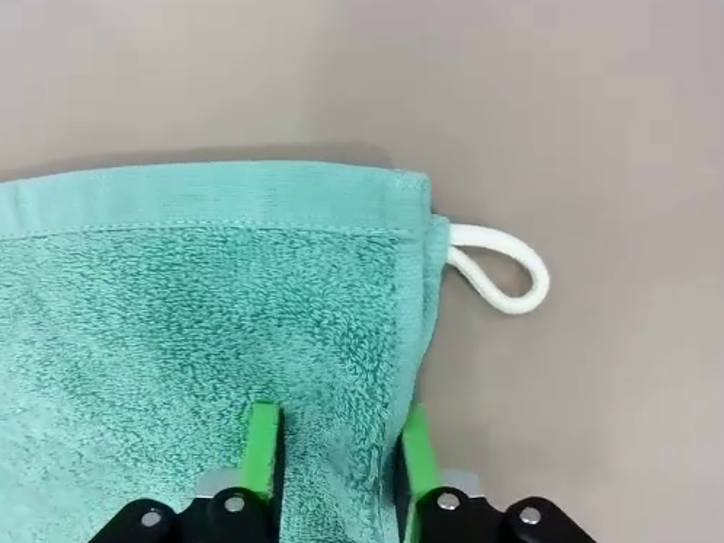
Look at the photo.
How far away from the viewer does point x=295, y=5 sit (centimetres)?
12.3 centimetres
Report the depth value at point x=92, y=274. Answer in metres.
0.137 metres
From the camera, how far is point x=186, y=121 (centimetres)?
13.1 centimetres
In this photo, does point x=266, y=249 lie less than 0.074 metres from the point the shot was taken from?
nope
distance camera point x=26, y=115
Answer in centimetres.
12.9 centimetres
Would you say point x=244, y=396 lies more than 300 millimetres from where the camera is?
nope
